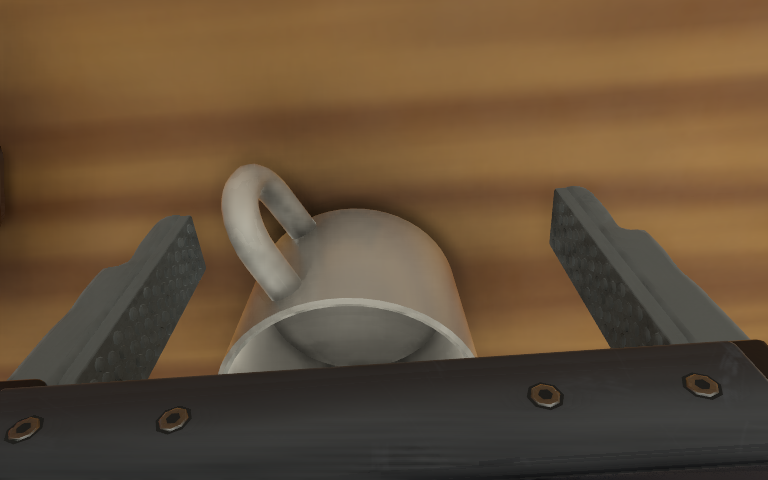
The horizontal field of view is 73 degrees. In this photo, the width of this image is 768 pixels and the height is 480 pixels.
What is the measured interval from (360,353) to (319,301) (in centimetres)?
9.8

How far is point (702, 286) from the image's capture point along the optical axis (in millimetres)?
235

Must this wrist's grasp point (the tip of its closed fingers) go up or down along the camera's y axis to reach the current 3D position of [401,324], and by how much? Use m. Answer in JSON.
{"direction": "down", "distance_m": 0.042}

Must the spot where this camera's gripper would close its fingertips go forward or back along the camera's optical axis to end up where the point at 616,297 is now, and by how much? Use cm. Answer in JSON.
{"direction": "back", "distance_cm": 4.6}

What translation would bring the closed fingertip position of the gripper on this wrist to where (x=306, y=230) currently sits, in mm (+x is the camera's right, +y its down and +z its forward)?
(-26, 0, 31)

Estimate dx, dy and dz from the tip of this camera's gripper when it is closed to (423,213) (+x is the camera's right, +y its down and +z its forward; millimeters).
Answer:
(19, -8, 50)

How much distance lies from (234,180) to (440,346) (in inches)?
4.63

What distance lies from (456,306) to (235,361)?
8.0 cm

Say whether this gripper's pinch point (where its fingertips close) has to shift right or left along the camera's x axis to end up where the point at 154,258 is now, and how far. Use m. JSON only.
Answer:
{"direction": "left", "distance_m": 0.058}

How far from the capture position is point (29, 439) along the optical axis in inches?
2.74

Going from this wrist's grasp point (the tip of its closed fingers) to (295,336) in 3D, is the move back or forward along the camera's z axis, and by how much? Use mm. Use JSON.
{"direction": "forward", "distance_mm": 73}

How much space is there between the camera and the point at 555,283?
23.3 cm

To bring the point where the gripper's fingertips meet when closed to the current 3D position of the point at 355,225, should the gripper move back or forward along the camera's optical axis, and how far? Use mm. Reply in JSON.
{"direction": "forward", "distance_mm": 31}

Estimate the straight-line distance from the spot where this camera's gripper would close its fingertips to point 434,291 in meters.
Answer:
0.030

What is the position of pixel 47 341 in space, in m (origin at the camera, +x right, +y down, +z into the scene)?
(-0.070, 0.021, 0.108)

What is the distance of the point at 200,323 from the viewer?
0.240 meters

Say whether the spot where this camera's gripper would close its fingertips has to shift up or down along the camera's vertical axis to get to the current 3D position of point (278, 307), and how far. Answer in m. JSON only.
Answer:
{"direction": "down", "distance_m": 0.024}

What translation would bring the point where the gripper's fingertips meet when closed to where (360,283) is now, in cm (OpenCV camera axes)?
(-0.4, 1.7, -0.5)

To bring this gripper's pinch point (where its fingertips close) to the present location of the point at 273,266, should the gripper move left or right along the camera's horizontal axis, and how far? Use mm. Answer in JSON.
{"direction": "left", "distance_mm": 30}

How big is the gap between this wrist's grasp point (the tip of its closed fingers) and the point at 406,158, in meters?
0.049
